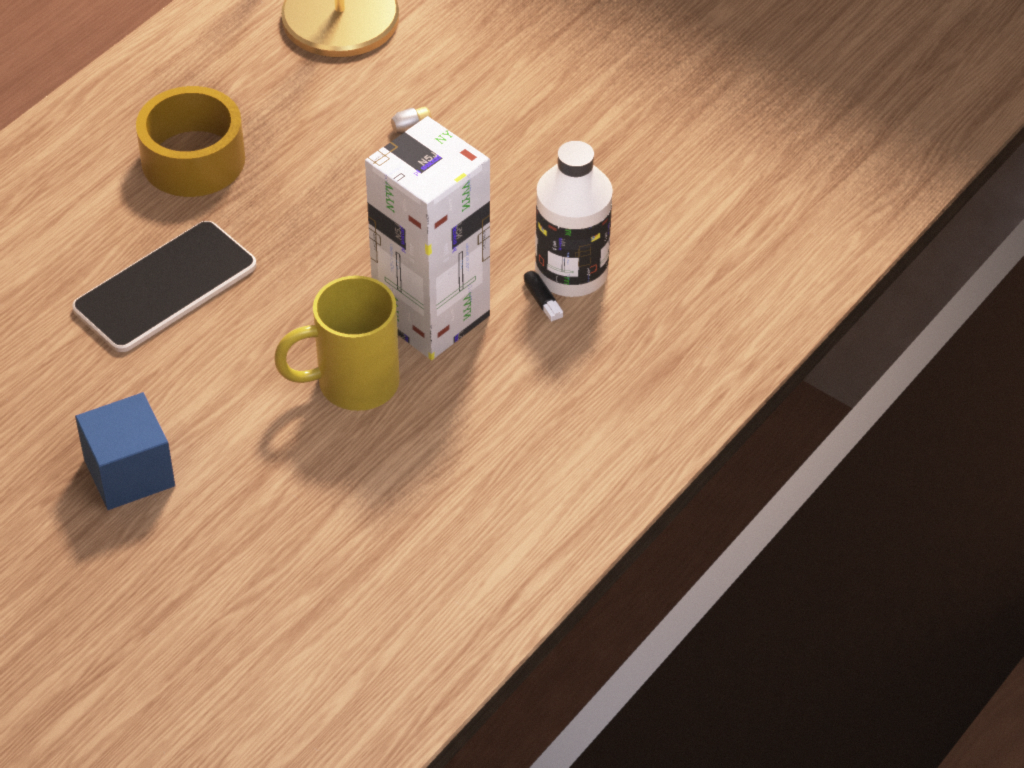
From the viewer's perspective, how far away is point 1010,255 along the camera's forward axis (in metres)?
1.88

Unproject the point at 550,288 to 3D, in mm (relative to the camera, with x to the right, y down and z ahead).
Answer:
(33, -83, 2111)

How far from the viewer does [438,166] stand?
1943mm

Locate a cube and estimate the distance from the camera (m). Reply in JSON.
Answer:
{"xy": [125, 450], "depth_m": 1.922}

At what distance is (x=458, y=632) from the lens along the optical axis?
1.88 m

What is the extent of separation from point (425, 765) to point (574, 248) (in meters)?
0.49

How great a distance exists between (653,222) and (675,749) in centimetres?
57.4

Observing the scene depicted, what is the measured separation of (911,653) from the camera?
2.25m

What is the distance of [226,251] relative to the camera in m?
2.13

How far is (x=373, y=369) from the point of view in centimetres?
199.0

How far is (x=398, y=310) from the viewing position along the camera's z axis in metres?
2.05

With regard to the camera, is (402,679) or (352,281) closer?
(402,679)

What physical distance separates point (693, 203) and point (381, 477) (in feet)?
1.35

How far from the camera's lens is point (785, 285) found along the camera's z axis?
83.46 inches

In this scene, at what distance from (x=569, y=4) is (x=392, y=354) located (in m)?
0.52

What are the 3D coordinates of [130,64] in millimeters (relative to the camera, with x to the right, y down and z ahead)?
(-360, -302, 2298)

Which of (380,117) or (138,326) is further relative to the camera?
(380,117)
